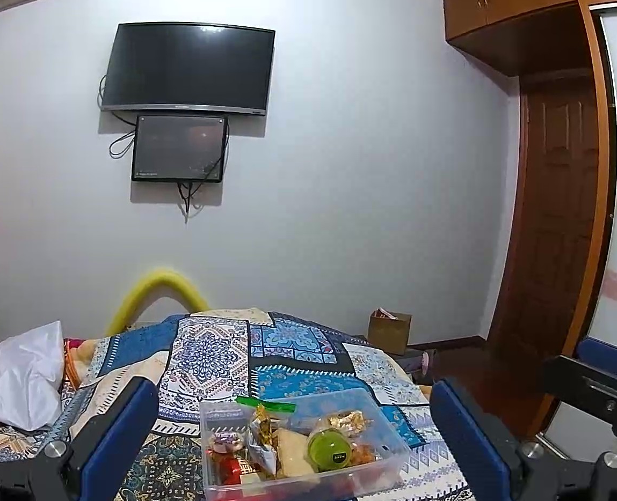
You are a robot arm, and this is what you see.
(1) how much farther is the spot at (87,53) compared to the green ball located at (330,451)
(1) 74.6 cm
(2) 143.8 cm
Solution: (1) 74.6 cm
(2) What is the distance between the camera and the spot at (27,251)?
(1) 112.7 cm
(2) 48.5 cm
(3) 73.9 cm
(4) 171.7 cm
Solution: (1) 112.7 cm
(3) How far is the green ball located at (330,451) located from the spot at (433,261)?
(1) 666.0 cm
(2) 174.1 cm
(3) 340.6 cm
(4) 1302.6 cm
Solution: (2) 174.1 cm
(4) Not the pixel distance, the real one: how far is the spot at (87,53) from the spot at (94,243)?
(1) 133.3 cm
(2) 283.0 cm
(3) 194.2 cm
(4) 91.5 cm
Solution: (4) 91.5 cm
(5) Guess how far the spot at (420,339) is from the lens.
(1) 302.5 cm
(2) 199.6 cm
Solution: (2) 199.6 cm
(6) Which sits in front relative to the camera, the spot at (433,261) or the spot at (53,138)?
(1) the spot at (433,261)
(2) the spot at (53,138)
Solution: (2) the spot at (53,138)
(7) Camera distance of the spot at (94,243)?
(1) 177.2 cm
(2) 89.0 cm
(3) 250.1 cm
(4) 125.6 cm
Solution: (4) 125.6 cm
(8) Camera-to-spot at (143,173) range?
(1) 58.4 cm
(2) 121.0 cm
Solution: (2) 121.0 cm
